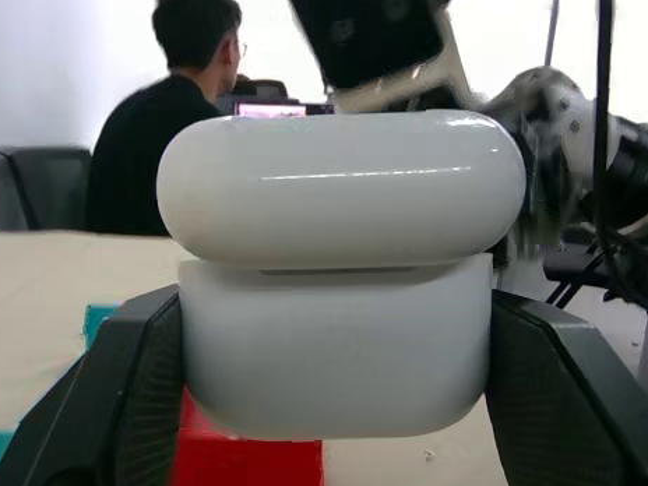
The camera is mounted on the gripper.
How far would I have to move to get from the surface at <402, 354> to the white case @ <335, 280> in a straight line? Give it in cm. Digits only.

1.5

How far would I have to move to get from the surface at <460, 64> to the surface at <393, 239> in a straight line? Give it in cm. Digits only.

13.8

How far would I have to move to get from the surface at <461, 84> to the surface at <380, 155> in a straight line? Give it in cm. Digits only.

13.2

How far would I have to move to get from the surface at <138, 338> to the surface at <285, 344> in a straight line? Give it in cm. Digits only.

2.2

